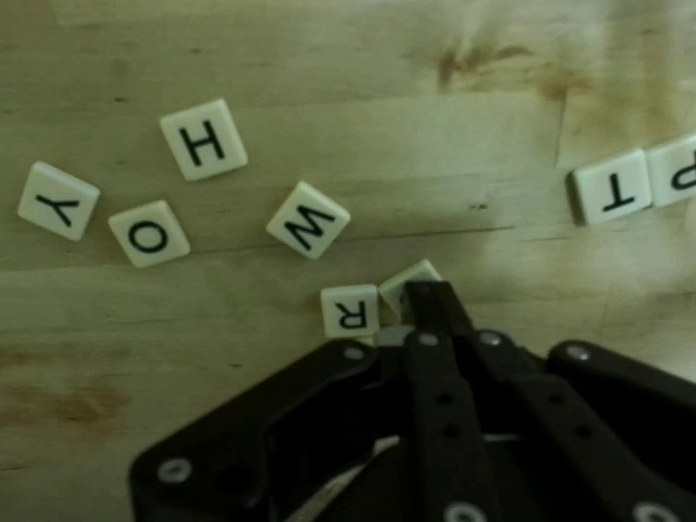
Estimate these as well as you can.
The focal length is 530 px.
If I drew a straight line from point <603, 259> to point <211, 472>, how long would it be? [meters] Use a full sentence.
The actual distance between point <603, 259> and point <211, 472> is close to 0.140 m.
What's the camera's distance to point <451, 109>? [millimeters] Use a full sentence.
The distance between the lens and point <451, 109> is 146 mm.
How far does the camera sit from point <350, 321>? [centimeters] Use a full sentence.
The distance from the camera to point <350, 321> is 18.1 cm.
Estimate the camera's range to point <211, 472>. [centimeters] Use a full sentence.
In this image, the depth of point <211, 472> is roughly 8.5 cm.
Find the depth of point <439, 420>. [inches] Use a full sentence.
The camera sees point <439, 420> at a depth of 3.6 in.
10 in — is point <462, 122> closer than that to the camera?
yes
